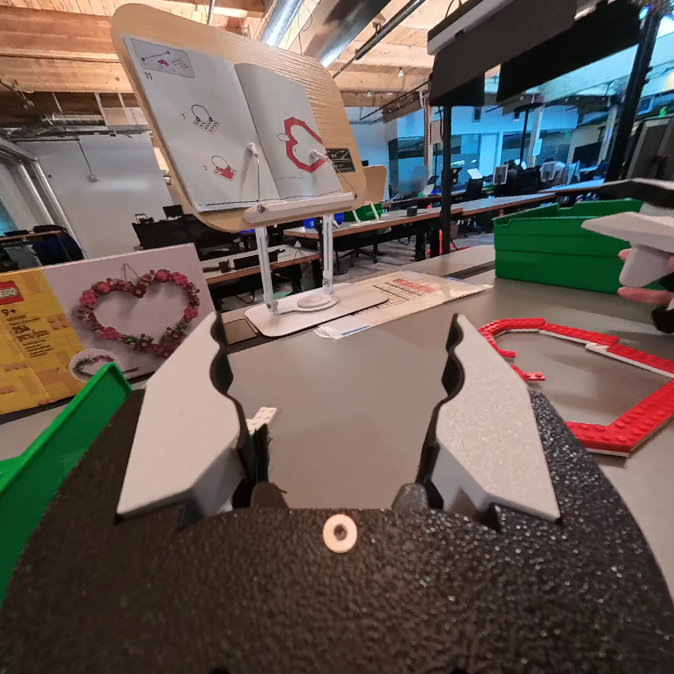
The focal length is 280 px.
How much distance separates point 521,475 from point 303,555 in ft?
0.163

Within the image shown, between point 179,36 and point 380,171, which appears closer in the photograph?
point 179,36

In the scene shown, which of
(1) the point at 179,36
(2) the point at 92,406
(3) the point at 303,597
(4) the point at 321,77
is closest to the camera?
(3) the point at 303,597

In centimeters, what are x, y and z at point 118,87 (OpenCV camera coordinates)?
(-363.2, -413.8, 469.2)

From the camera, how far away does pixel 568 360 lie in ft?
0.900

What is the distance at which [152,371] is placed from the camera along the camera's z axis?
353mm

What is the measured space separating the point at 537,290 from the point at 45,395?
2.188ft

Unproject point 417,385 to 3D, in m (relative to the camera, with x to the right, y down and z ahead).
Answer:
(0.077, 0.046, 0.269)

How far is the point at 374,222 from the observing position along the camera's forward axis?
1.847 metres

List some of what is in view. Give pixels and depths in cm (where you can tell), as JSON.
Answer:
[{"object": "clear plastic bag", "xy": [401, 299]}, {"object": "small white plate", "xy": [263, 417], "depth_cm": 25.3}, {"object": "wooden stand", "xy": [328, 90], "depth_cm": 47.5}]

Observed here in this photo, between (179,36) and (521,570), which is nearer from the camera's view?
(521,570)

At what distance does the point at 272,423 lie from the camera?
248 millimetres

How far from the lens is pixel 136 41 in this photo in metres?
0.283

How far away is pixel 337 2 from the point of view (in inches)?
111.07

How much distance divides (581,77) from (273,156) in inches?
294.04

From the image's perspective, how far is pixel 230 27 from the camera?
418.1cm

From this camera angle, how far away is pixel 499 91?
0.630 meters

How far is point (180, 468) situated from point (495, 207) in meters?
2.786
